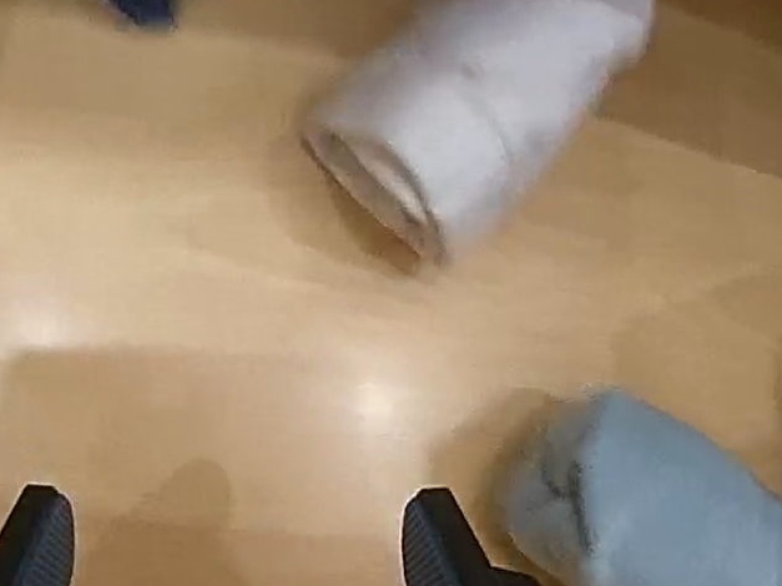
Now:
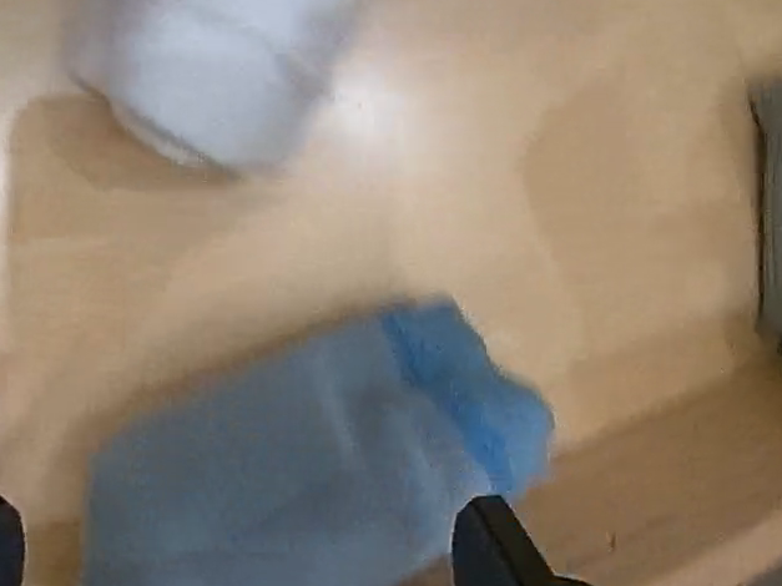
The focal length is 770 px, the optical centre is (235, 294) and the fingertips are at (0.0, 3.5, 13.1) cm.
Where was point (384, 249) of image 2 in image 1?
[497, 376]
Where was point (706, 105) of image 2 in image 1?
[774, 354]
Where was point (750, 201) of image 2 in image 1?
out of view
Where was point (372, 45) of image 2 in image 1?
[529, 216]
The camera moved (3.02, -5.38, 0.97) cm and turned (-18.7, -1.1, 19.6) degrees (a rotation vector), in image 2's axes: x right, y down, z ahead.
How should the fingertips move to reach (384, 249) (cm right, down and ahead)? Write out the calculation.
In image 1: (497, 376)
Lens distortion: small
With the camera's turn undone = (497, 376) rotated by (18.7, 1.1, -19.6) degrees = (493, 25)
Shift in y = 25 - 249 = -224 px
Pixels from centre = 25 - 294 = -269 px
Depth = (focal length · move down - pixels from centre · move ahead) / shift = (770 · (-5.38) - (-269) · 0.97) / (-224) = (-4142.6 - (-260.93)) / (-224) = -3881.67 / (-224) = 17.3 cm
Right of the camera = (x - centre x) · depth / focal length = (384 - 235) · 17.3 / 770 = 3.3 cm
Down from the camera = (y - centre y) · depth / focal length = (249 - 294) · 17.3 / 770 = -1.0 cm
Offset = (right, down, depth) - fingertips = (3.3, -1.0, 17.3) - (0.0, 3.5, 13.1) = (3.3, -4.5, 4.2) cm
Between the fingers? no
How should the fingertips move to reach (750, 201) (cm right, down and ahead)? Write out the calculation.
In image 1: out of view, so can't triangulate
Estimated depth ≈ 20.1 cm
Right of the camera ≈ 16.2 cm
Down from the camera ≈ -2.9 cm
Offset = (right, down, depth) - fingertips = (16.2, -2.9, 20.1) - (0.0, 3.5, 13.1) = (16.2, -6.4, 7.0) cm
Between the fingers? no
